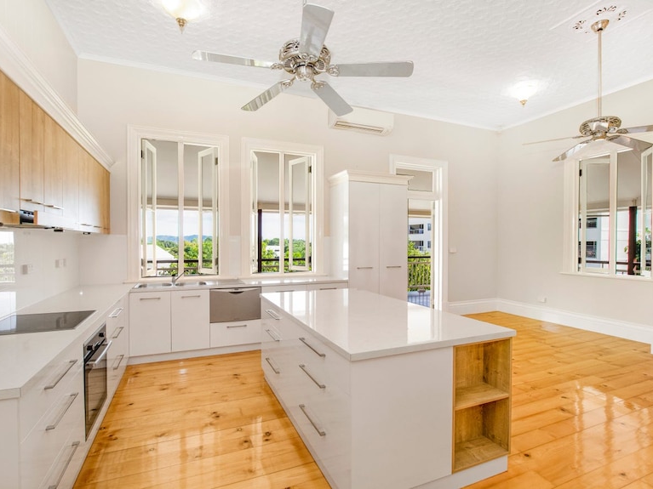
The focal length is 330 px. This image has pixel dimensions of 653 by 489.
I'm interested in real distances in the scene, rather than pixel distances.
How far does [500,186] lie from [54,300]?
6516 millimetres

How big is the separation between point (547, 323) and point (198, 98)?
5.93 meters

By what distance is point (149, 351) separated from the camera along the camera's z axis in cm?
338

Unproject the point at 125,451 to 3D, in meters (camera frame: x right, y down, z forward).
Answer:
(-1.23, 1.27, 2.01)

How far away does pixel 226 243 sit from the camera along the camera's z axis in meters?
4.17

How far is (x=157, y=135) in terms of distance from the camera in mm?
3857

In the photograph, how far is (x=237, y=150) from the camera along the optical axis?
4.20 metres

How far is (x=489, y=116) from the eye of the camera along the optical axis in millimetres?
5509

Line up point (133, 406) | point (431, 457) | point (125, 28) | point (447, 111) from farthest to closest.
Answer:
point (447, 111)
point (125, 28)
point (133, 406)
point (431, 457)

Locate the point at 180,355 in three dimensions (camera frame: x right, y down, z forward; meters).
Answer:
(-1.59, 1.20, 3.58)

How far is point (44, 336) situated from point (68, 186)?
4.08ft

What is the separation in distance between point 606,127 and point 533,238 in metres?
2.76

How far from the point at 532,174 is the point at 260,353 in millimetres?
5107

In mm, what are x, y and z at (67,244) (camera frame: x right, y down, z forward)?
(-2528, -1, 3198)

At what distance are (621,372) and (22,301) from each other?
5.18 m

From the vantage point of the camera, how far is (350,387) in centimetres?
140

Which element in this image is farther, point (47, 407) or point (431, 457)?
point (431, 457)

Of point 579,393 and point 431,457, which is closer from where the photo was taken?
point 431,457

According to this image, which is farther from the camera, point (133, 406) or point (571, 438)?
point (133, 406)

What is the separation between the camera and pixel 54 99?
6.54ft

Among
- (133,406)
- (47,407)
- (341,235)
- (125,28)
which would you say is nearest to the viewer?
(47,407)

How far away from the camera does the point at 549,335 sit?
176 inches

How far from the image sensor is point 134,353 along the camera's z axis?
3.33 m
